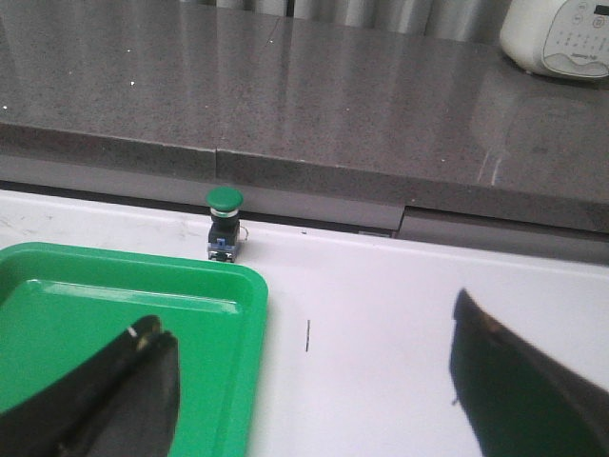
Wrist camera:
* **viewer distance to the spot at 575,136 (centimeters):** 66.7
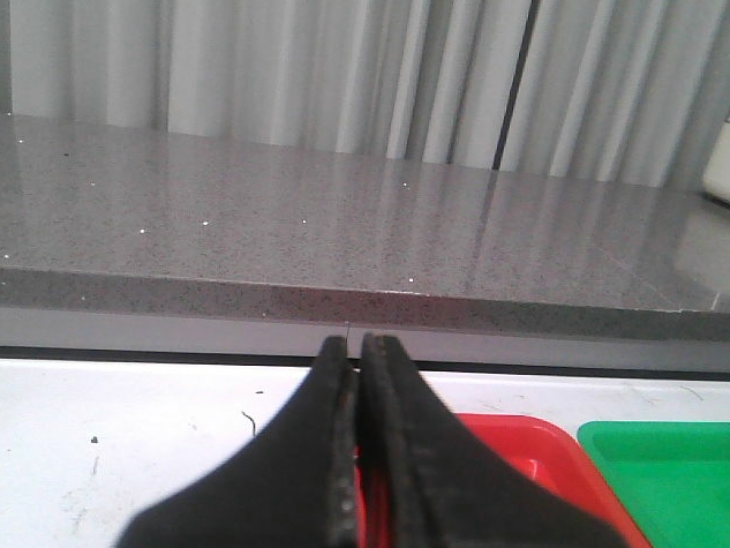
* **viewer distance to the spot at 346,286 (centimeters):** 57.8
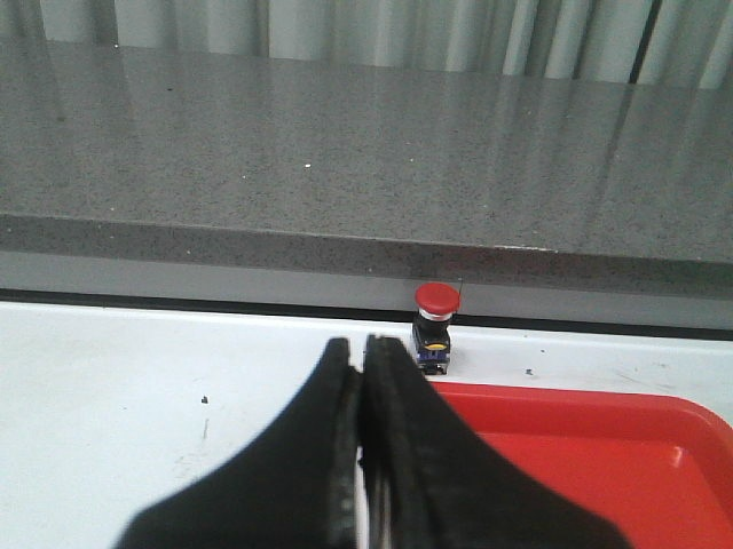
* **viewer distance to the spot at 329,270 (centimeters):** 52.6
